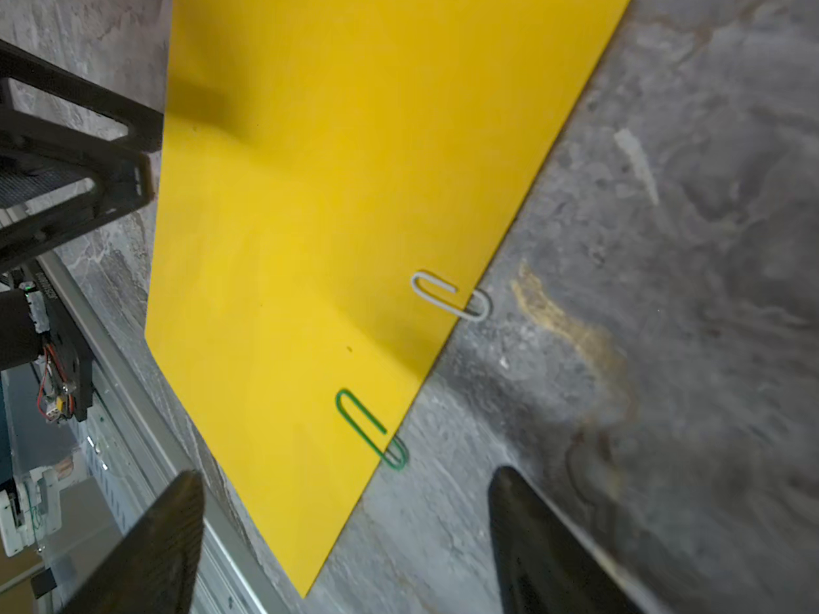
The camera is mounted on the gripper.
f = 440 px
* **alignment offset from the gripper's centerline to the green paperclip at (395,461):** 13 mm to the right and 25 mm down
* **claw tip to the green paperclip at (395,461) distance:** 40 mm
